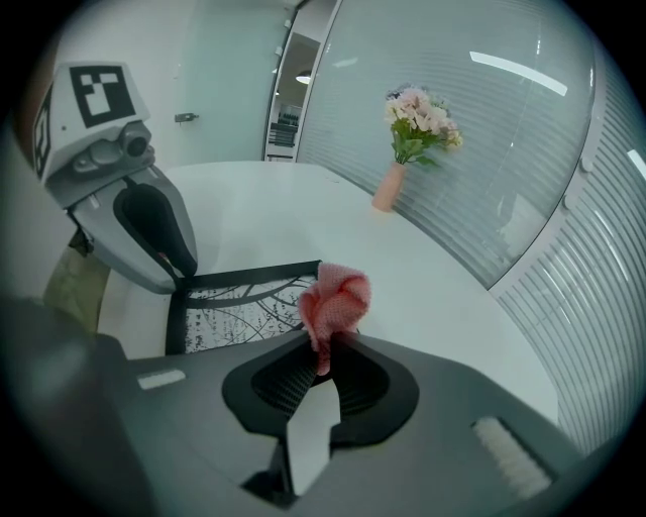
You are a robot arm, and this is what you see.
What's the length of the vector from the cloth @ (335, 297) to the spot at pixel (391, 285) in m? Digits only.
0.121
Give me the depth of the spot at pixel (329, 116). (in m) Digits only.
0.562
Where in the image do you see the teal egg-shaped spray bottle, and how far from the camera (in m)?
not in frame
